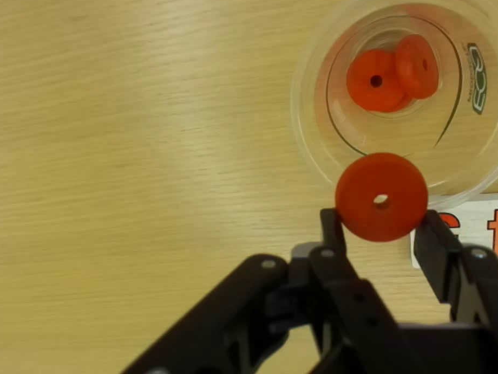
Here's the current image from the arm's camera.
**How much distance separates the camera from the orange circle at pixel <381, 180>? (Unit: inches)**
~6.1 in

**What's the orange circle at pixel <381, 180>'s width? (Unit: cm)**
~3.7 cm

